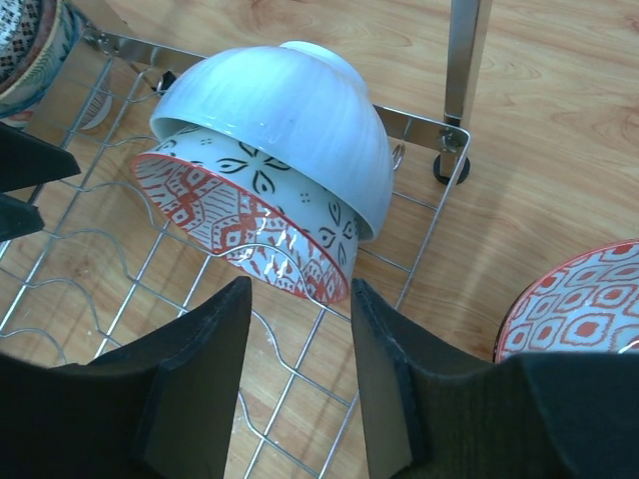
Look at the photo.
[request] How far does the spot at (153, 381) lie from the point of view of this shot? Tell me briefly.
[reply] The spot at (153, 381) is at a depth of 2.4 inches.
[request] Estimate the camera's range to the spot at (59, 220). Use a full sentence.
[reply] Measured from the camera, the spot at (59, 220) is 13.4 inches away.
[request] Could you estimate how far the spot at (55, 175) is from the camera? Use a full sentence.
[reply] Along the camera's viewing axis, the spot at (55, 175) is 9.1 inches out.
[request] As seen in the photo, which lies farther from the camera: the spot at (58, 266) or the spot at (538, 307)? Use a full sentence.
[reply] Seen from the camera, of the spot at (58, 266) and the spot at (538, 307) the further one is the spot at (58, 266).
